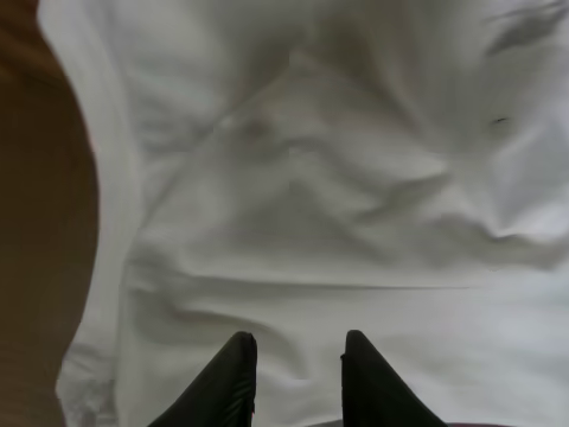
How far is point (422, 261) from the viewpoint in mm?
176

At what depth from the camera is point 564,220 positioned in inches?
6.90

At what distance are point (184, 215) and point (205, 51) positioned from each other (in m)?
0.068

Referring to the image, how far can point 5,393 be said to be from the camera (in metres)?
0.181

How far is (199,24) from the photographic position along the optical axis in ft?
0.501

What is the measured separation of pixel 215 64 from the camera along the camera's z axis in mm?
156

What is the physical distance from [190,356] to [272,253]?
0.062 metres

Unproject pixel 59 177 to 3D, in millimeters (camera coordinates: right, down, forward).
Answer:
(-95, -15, 163)

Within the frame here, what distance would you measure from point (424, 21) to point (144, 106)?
0.395ft

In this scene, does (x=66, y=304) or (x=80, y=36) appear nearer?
(x=80, y=36)

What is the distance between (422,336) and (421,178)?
0.076 m

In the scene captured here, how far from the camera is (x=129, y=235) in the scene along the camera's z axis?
168 millimetres

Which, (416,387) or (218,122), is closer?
(218,122)

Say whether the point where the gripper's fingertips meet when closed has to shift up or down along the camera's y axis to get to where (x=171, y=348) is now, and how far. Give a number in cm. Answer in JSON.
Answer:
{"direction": "down", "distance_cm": 2.8}

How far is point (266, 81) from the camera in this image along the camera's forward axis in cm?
15.8

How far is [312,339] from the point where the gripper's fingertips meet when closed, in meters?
0.090

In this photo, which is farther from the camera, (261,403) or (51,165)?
(261,403)

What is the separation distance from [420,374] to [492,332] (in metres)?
0.041

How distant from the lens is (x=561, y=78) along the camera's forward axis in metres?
0.163

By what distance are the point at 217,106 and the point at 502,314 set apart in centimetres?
16.4

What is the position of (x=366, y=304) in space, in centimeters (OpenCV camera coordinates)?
(3.8, 4.2, 17.9)

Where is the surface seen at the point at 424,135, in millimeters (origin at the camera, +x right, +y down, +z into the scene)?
(61, -34, 165)

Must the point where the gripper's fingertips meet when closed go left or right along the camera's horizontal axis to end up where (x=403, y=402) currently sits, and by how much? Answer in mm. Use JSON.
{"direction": "right", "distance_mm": 18}

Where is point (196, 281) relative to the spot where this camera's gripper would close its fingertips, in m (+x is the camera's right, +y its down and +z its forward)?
(-0.041, -0.003, 0.078)

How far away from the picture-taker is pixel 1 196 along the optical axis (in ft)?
0.536
